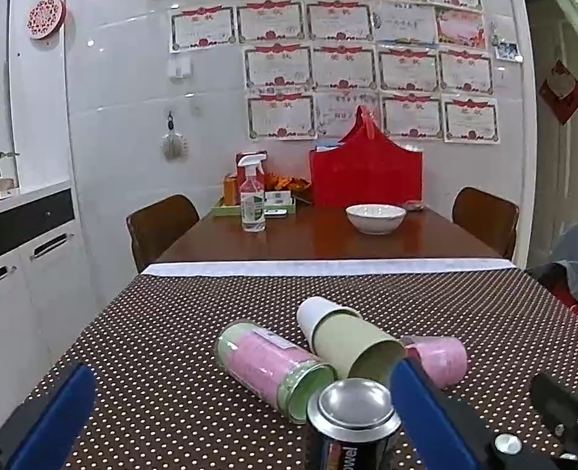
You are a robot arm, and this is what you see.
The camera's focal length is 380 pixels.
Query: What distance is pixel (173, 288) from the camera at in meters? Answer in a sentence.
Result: The z-distance from the camera to pixel (173, 288) is 0.68 m.
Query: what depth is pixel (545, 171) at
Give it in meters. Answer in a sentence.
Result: The depth of pixel (545, 171) is 2.08 m.
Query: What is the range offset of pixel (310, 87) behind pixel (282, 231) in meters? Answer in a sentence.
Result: The range offset of pixel (310, 87) beyond pixel (282, 231) is 0.42 m.
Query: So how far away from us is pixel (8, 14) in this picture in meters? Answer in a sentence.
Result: Seen from the camera, pixel (8, 14) lies at a depth of 1.27 m.
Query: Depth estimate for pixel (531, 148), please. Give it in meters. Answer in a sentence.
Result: The z-distance from the camera to pixel (531, 148) is 1.51 m.
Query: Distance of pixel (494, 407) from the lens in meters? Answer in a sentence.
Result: The image puts pixel (494, 407) at a depth of 0.35 m.
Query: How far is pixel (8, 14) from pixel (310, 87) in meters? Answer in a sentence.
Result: Measured point to point, pixel (8, 14) and pixel (310, 87) are 1.54 m apart.
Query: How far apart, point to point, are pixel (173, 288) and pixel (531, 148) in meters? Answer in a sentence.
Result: The distance from pixel (173, 288) to pixel (531, 148) is 1.69 m.
